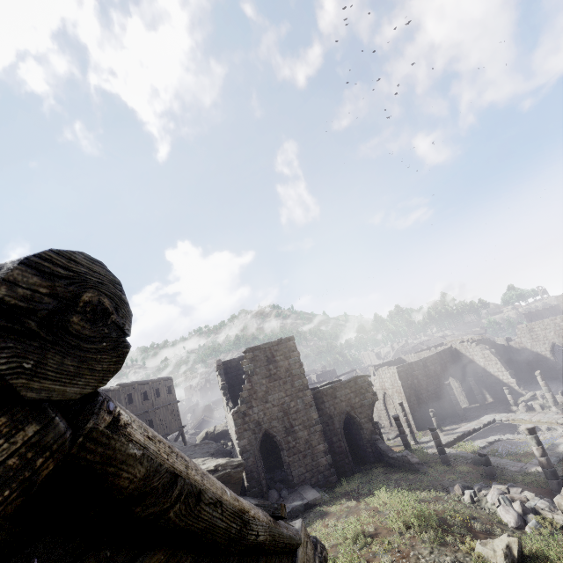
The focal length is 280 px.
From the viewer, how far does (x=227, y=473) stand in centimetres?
1650

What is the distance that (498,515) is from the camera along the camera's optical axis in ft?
40.5

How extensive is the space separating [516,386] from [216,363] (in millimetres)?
31716

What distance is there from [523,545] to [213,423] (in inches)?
2630

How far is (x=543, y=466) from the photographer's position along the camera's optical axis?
14109 millimetres

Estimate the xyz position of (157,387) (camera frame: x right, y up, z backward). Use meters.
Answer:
(-13.50, -11.50, -30.53)

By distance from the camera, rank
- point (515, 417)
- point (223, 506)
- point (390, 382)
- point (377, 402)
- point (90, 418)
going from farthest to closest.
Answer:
1. point (377, 402)
2. point (390, 382)
3. point (515, 417)
4. point (223, 506)
5. point (90, 418)

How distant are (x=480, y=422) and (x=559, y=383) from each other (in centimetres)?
1378

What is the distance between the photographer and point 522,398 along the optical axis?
28.8 m

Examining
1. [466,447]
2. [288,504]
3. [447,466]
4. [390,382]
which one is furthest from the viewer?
[390,382]

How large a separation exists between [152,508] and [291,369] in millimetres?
21157

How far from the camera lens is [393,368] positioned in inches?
1296

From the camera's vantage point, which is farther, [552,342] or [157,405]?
[552,342]

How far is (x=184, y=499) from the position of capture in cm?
137

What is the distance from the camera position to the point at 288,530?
3436 millimetres

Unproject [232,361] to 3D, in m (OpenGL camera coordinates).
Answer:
(-4.50, -7.41, -25.92)

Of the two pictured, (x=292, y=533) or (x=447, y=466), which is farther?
(x=447, y=466)

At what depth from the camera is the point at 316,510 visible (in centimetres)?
1560

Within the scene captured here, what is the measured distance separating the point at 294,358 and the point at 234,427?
6370mm

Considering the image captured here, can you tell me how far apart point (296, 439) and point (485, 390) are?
26884mm

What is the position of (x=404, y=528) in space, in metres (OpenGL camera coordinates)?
(4.94, -9.94, -11.34)

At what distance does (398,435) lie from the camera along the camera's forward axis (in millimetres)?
30281

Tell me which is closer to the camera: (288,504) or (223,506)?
(223,506)
